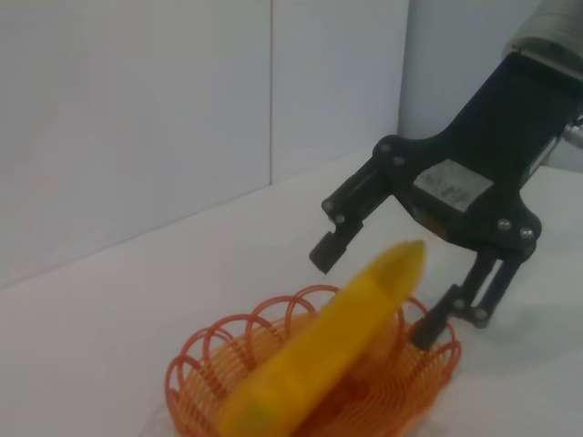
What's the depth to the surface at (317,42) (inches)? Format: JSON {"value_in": 28}
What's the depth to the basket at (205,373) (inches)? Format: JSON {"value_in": 12}
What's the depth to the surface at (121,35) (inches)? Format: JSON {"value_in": 19}
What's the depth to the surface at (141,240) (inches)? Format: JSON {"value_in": 22}
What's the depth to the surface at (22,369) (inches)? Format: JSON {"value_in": 14}
